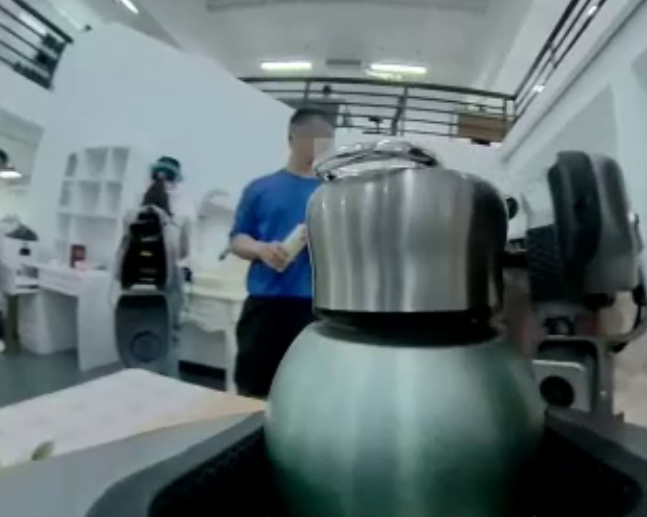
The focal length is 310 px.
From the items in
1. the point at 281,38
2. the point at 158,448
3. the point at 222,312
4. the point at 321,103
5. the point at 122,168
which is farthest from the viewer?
the point at 281,38

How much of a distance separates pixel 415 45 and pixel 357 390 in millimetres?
7769

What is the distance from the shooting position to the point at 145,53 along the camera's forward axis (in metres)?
2.949

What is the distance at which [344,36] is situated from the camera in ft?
20.107

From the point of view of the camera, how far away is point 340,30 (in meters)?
5.970

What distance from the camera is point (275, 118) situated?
2.624 metres

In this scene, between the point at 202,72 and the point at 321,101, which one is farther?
the point at 321,101

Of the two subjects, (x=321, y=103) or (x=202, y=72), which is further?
(x=321, y=103)

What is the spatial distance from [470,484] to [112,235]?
325.3cm

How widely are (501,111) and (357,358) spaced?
4.851 m

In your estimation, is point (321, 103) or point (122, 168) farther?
point (321, 103)

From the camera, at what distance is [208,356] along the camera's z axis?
2.645 metres

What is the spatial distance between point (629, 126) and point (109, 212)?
154.00 inches

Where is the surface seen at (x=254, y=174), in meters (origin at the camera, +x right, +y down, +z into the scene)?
(-0.585, -0.689, 2.623)

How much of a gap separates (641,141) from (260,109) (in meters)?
2.804

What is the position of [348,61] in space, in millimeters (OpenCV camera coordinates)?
(415, -4571, 6655)

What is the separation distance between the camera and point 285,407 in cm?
15.1

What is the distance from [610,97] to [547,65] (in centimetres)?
202.6

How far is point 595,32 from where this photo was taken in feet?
4.126

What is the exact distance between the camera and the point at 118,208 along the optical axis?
265.4 centimetres

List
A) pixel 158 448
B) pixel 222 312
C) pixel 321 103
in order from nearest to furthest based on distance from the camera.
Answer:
pixel 158 448, pixel 222 312, pixel 321 103

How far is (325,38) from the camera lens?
6.275m

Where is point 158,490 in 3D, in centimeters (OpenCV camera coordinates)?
(-9.8, 12.7, 15.0)
